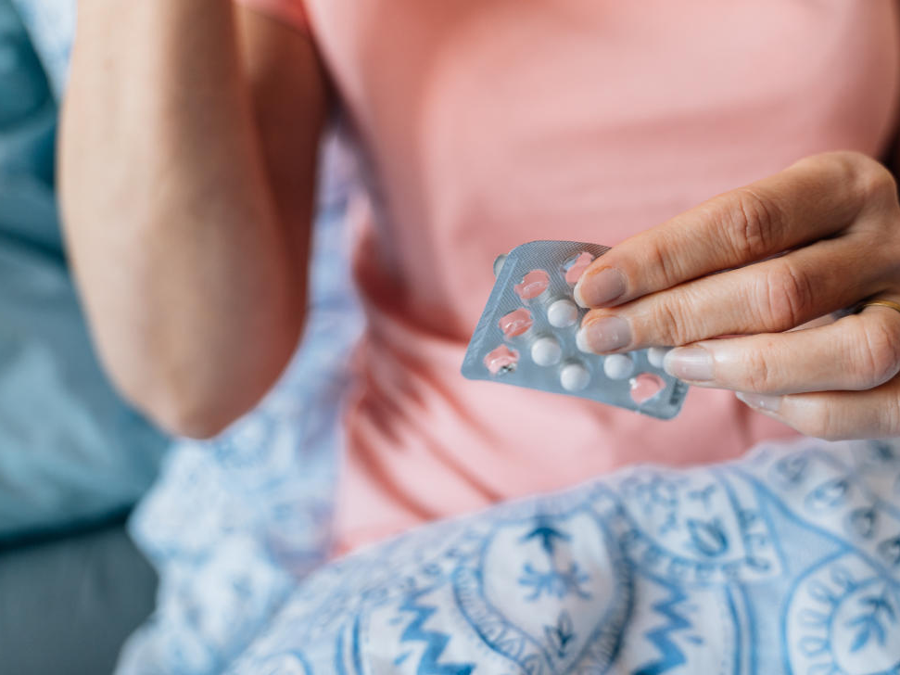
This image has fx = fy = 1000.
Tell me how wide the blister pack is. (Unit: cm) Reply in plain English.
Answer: roughly 4.6 cm
